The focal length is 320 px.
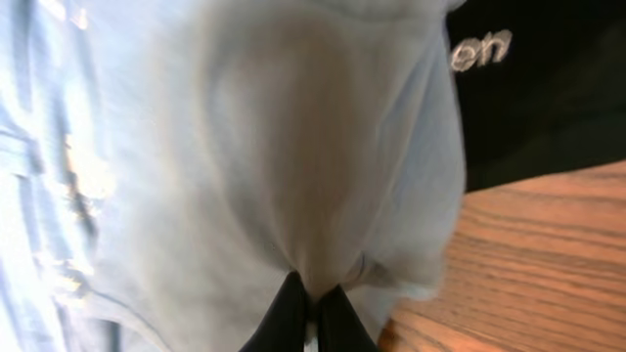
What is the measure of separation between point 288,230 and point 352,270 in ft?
0.09

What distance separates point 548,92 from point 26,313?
0.24 meters

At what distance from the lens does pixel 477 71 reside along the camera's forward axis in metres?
0.10

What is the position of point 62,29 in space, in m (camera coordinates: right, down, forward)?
(-0.091, -0.053, 0.114)

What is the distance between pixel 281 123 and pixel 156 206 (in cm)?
6.5

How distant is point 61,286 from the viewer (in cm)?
15.2

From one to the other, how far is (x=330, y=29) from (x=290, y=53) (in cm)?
1.3

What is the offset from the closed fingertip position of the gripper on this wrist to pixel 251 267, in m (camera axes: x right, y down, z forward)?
(-0.021, -0.002, 0.016)

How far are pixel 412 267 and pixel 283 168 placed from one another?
6.1 cm

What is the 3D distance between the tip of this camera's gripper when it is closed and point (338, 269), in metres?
0.01

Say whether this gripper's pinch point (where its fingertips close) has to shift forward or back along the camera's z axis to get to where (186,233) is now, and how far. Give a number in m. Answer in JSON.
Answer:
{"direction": "forward", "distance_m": 0.028}

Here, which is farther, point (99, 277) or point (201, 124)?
point (99, 277)

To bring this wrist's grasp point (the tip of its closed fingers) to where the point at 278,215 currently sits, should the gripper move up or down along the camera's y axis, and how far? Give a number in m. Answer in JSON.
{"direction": "up", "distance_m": 0.021}

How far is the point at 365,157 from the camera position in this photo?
101mm

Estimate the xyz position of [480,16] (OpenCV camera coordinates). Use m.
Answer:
(0.048, -0.046, 0.091)

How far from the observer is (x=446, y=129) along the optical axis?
0.10 meters

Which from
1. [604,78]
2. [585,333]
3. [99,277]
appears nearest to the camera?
[604,78]

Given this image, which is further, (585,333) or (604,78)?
(585,333)

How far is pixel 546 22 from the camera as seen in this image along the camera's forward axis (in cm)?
9.1

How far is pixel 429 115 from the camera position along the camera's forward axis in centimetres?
9.8

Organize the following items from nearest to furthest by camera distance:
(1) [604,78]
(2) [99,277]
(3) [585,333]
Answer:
(1) [604,78]
(3) [585,333]
(2) [99,277]

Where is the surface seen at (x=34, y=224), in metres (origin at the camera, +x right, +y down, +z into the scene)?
(-0.128, 0.022, 0.144)

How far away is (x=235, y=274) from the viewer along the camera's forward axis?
0.12m

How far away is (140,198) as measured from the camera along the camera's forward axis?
0.13 metres

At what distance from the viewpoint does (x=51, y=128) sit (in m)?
0.13
